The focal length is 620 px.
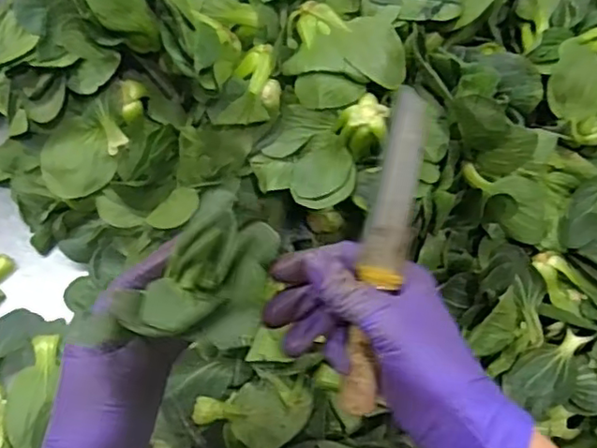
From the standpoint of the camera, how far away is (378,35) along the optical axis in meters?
0.554

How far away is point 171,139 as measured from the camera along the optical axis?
55.4 centimetres

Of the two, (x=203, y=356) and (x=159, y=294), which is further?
(x=203, y=356)

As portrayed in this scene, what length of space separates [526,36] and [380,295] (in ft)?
1.207

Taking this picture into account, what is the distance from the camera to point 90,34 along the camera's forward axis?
1.662 ft

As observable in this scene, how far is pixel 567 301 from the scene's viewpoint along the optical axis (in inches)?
22.45

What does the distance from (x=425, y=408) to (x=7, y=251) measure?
47.7cm

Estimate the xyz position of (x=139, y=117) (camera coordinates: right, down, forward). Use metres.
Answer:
(-0.152, -0.101, 0.582)

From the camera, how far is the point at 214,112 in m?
0.558

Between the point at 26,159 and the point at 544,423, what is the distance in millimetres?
541

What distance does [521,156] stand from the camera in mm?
505

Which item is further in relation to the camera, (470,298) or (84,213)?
(84,213)

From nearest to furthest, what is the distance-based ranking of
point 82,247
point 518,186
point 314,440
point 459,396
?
point 459,396 → point 314,440 → point 518,186 → point 82,247

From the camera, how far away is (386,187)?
34.4 centimetres

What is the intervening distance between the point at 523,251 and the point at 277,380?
26.0cm

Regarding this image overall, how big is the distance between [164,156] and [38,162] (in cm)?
13.1

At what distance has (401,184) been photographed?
13.31 inches

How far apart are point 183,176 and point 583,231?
37.3cm

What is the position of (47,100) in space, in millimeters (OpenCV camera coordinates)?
(-230, -113, 558)

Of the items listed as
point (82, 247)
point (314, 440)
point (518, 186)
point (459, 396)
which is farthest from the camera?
point (82, 247)

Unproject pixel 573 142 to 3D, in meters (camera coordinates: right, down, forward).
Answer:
(0.250, -0.074, 0.568)

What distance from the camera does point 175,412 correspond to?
20.69 inches

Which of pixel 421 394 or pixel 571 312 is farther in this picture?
pixel 571 312
